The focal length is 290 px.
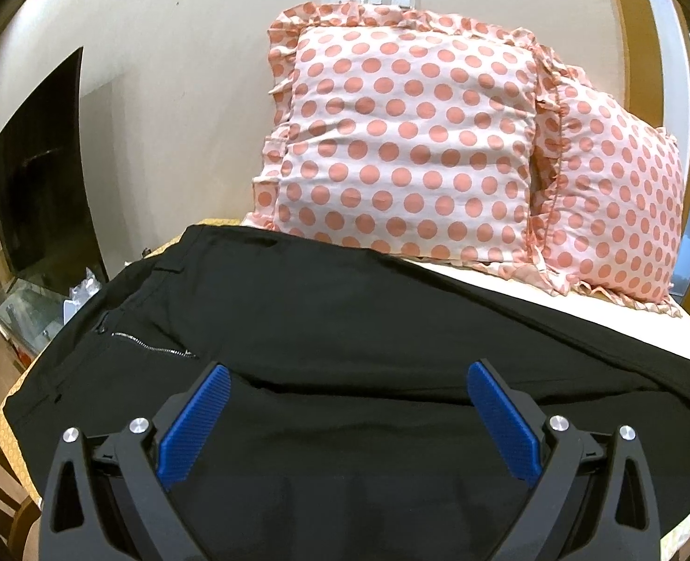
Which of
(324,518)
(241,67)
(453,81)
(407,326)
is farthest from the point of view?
(241,67)

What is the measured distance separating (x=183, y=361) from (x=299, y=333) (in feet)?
0.366

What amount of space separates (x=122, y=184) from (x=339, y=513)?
0.867 m

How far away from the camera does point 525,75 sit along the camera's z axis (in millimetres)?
302

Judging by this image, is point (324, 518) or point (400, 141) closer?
point (324, 518)

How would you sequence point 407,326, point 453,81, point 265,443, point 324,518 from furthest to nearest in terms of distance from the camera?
point 453,81 > point 407,326 > point 265,443 > point 324,518

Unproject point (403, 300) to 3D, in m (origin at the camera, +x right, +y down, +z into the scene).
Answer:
(0.063, 0.021, 0.306)

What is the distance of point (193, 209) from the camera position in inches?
23.44

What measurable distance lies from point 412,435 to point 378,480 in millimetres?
44

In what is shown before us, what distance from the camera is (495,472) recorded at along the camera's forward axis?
147 mm

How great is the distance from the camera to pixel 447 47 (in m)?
0.311

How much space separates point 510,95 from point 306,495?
0.531 m

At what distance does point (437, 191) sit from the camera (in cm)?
37.1

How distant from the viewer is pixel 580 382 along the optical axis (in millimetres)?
190

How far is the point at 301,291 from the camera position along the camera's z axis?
12.33 inches

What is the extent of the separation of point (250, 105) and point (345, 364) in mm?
512

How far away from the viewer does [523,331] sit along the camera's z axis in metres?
0.252

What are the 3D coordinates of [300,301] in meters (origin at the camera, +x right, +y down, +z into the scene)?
(-0.046, 0.022, 0.295)

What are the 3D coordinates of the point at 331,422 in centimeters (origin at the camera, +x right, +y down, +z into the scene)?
(-1.0, 9.8, 18.1)

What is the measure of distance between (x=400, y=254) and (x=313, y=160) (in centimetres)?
18.8

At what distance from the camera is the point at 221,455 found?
149mm

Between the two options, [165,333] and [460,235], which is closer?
[165,333]

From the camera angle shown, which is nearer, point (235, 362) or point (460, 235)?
point (235, 362)
